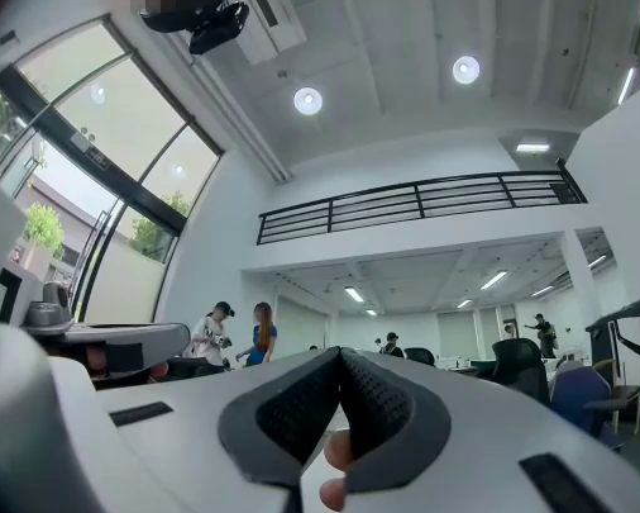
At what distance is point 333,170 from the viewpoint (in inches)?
150.77

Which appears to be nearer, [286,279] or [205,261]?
[205,261]

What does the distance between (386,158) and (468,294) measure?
4031 millimetres

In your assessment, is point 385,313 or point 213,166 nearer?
point 213,166

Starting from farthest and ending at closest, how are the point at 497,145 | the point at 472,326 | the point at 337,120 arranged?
1. the point at 472,326
2. the point at 337,120
3. the point at 497,145

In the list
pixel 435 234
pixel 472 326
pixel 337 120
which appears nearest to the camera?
pixel 435 234

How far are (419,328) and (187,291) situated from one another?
20.513 feet

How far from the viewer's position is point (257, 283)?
143.47 inches

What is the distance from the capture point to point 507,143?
2.524 meters

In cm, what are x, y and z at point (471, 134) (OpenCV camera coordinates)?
(293.1, -246.3, 269.8)

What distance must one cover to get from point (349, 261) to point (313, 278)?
1.542m

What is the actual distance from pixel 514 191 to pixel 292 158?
446.4 cm

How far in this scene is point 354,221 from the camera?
3001 mm

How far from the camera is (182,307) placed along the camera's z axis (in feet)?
7.359

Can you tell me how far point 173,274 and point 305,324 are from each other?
12.307ft

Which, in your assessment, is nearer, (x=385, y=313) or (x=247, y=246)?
(x=247, y=246)

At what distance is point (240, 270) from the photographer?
330.0cm

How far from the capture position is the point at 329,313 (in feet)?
20.612

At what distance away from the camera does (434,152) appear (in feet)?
9.810

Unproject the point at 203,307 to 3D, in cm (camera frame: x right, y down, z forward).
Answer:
(-169.3, 71.6, 251.9)

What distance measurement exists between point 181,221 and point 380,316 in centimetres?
608.3

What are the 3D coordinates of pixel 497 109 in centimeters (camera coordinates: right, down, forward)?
(375.6, -327.7, 244.7)

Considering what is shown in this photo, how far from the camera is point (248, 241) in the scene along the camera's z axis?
3544 millimetres
